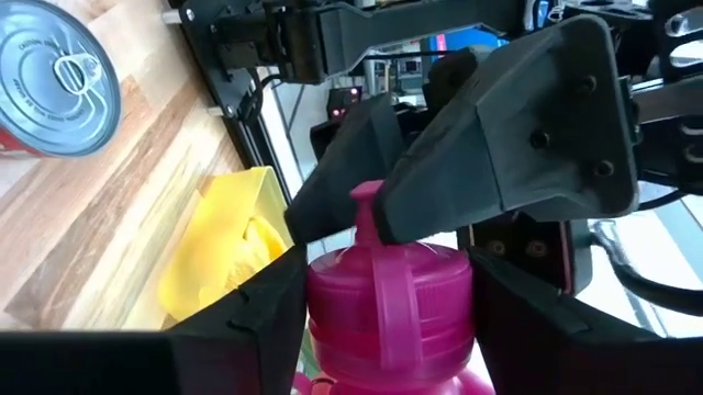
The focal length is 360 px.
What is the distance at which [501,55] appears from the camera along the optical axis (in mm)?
102

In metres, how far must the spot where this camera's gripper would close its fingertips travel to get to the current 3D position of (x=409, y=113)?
0.077

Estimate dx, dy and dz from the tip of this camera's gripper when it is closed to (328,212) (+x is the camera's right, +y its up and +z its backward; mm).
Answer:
(-17, 14, -1)

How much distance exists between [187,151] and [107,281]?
0.153m

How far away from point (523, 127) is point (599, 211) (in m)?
0.036

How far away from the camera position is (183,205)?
1.190ft

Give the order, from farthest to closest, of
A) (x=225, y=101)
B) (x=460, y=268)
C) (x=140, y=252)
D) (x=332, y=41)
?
(x=225, y=101), (x=332, y=41), (x=140, y=252), (x=460, y=268)

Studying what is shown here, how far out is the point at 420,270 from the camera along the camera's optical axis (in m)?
0.085

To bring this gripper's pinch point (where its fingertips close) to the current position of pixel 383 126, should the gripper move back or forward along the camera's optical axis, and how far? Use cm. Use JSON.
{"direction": "forward", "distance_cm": 2.9}

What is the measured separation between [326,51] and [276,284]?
33.2 centimetres

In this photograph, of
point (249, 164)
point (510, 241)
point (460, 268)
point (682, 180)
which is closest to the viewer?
point (460, 268)

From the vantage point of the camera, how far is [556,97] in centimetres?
10.2

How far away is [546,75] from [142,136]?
0.315 m

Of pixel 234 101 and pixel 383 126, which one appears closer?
pixel 383 126

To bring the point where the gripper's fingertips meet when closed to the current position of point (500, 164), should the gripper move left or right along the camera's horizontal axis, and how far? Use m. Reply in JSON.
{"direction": "right", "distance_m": 0.028}

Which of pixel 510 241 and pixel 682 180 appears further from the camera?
pixel 510 241

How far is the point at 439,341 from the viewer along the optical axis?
84 mm

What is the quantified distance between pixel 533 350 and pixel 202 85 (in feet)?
1.383

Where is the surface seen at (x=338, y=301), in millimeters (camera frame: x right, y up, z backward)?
(-3, -24, -84)

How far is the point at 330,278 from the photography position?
0.086 meters

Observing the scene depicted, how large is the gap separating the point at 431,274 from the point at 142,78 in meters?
0.327

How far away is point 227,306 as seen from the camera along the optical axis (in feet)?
0.224

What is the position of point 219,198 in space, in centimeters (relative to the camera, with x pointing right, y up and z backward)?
(-14.5, 0.1, -39.3)

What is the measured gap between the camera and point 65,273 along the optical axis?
236mm

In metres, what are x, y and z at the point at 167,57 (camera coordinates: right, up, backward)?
(-0.178, 0.137, -0.344)

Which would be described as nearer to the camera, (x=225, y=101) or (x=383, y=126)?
(x=383, y=126)

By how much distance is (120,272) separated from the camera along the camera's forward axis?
28.0cm
